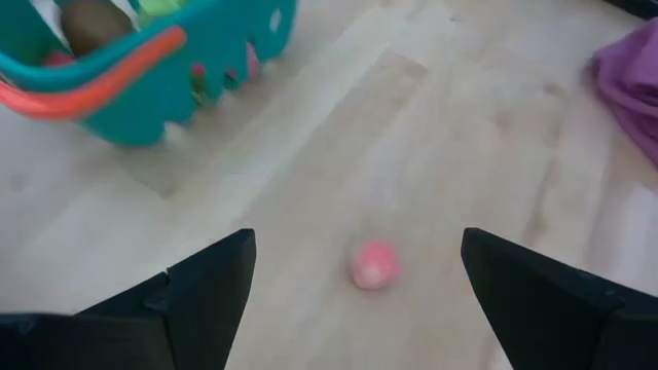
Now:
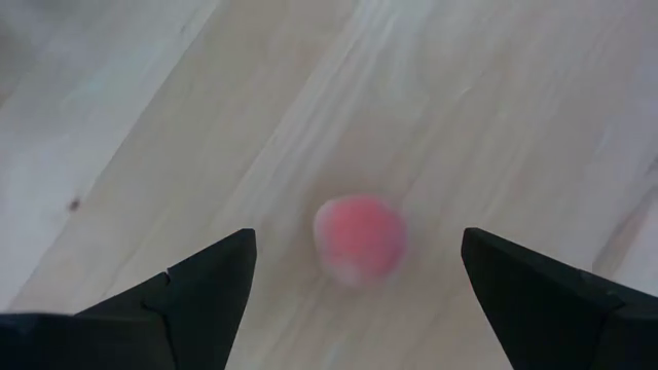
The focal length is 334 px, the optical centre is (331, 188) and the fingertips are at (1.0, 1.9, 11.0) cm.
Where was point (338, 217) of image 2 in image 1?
[367, 249]
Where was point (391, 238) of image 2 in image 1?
[393, 265]
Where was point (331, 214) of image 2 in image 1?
[362, 248]
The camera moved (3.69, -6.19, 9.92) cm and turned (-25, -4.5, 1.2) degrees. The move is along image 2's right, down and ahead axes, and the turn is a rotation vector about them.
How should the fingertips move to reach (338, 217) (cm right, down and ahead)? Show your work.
Same point in image 1: (367, 249)
Lens distortion: small
With the camera's turn undone = (367, 249) rotated by (25, 4.5, -1.2) degrees = (395, 99)
Disparity in y = 99 − 217 = -118 px
Pixels from centre = 99 − 188 = -89 px
Depth = (focal length × move down − pixels from centre × move ahead) ÷ disparity = (334 × (-6.19) − (-89) × 9.92) ÷ (-118) = (-2067.46 − (-882.88)) ÷ (-118) = -1184.58 ÷ (-118) = 10.0 cm
Right of the camera = (x − centre x) × depth ÷ focal length = (338 − 331) × 10.0 ÷ 334 = 0.2 cm
Down from the camera = (y − centre y) × depth ÷ focal length = (217 − 188) × 10.0 ÷ 334 = 0.9 cm
Offset = (right, down, depth) − fingertips = (0.2, 0.9, 10.0) − (1.0, 1.9, 11.0) = (-0.8, -1.0, -1.0) cm
Between the fingers? maybe
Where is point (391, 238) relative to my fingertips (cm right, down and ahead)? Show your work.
Same point in image 1: (393, 265)
Lens distortion: small
With the camera's turn undone = (393, 265) rotated by (25, 4.5, -1.2) degrees = (421, 115)
Disparity in y = 115 − 238 = -123 px
Pixels from centre = 115 − 188 = -73 px
Depth = (focal length × move down − pixels from centre × move ahead) ÷ disparity = (334 × (-6.19) − (-73) × 9.92) ÷ (-123) = (-2067.46 − (-724.16)) ÷ (-123) = -1343.3 ÷ (-123) = 10.9 cm
Right of the camera = (x − centre x) × depth ÷ focal length = (391 − 331) × 10.9 ÷ 334 = 2.0 cm
Down from the camera = (y − centre y) × depth ÷ focal length = (238 − 188) × 10.9 ÷ 334 = 1.6 cm
Offset = (right, down, depth) − fingertips = (2.0, 1.6, 10.9) − (1.0, 1.9, 11.0) = (1.0, -0.3, -0.1) cm
Between the fingers? yes
